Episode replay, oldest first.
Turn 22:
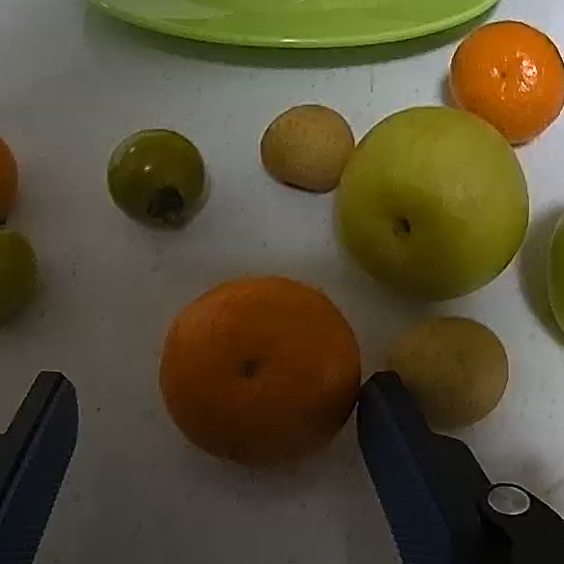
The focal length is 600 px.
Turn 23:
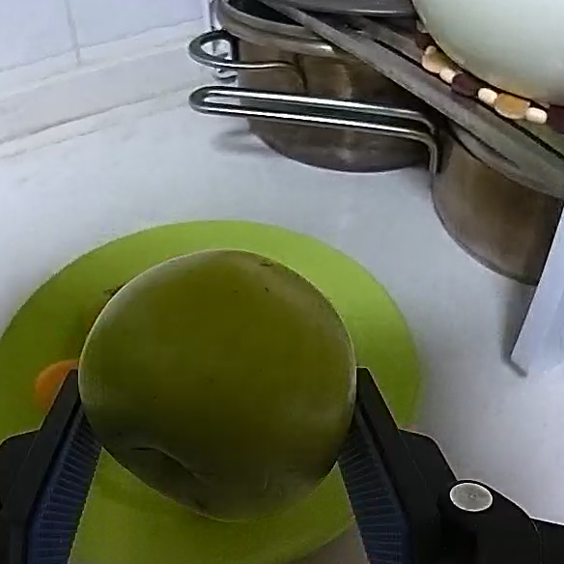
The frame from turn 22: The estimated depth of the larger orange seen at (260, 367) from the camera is 11.1 cm.
